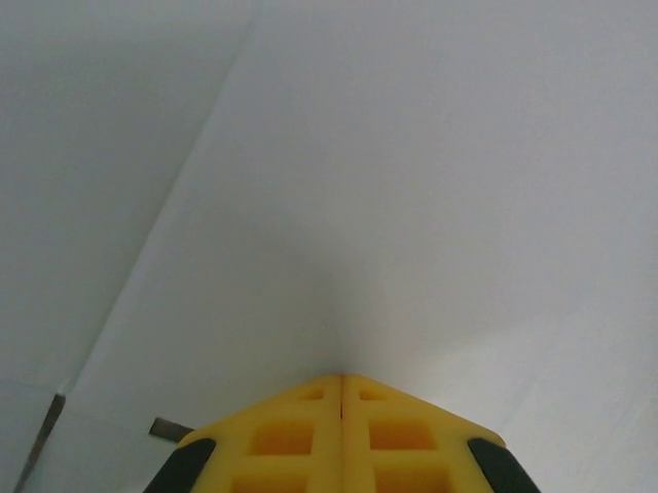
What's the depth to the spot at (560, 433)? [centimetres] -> I'd estimate 11.5 cm.
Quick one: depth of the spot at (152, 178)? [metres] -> 0.077 m from the camera.
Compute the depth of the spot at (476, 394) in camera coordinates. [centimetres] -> Its depth is about 10.5 cm.
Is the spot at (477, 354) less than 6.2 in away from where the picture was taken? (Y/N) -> Y.
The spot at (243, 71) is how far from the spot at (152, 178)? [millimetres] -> 27 mm
